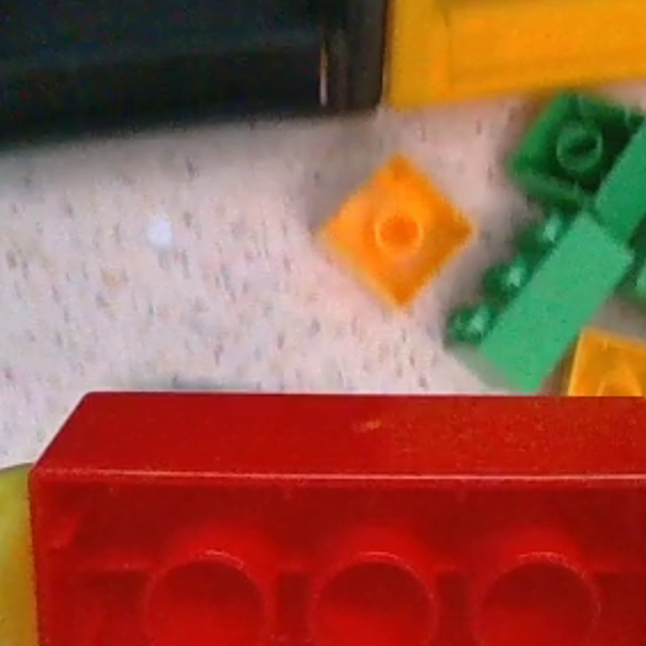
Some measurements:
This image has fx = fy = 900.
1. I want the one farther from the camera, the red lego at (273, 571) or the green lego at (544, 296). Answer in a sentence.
Out of the red lego at (273, 571) and the green lego at (544, 296), the one further from the camera is the green lego.
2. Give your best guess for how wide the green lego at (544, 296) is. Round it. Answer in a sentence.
In reality, the green lego at (544, 296) is 1 in wide.
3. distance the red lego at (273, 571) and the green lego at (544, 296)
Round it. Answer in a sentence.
The vector from the red lego at (273, 571) to the green lego at (544, 296) has a length of 6 in.
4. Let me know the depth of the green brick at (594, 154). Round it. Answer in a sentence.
The green brick at (594, 154) is at a depth of 10 in.
